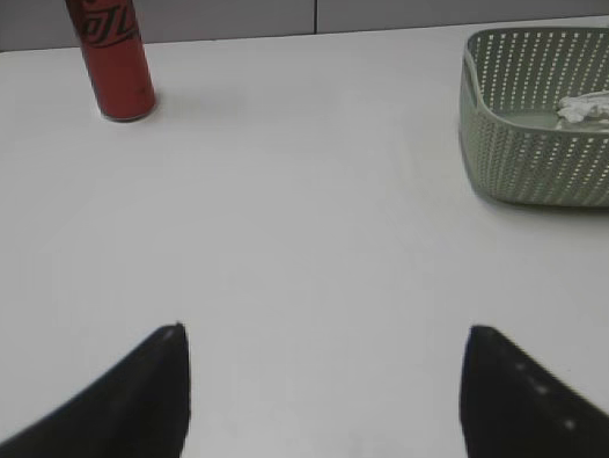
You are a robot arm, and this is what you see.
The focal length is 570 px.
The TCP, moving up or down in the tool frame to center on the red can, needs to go 3.9 cm up.
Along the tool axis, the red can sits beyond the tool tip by 40.2 cm.
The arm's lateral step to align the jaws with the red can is 17.8 cm left.
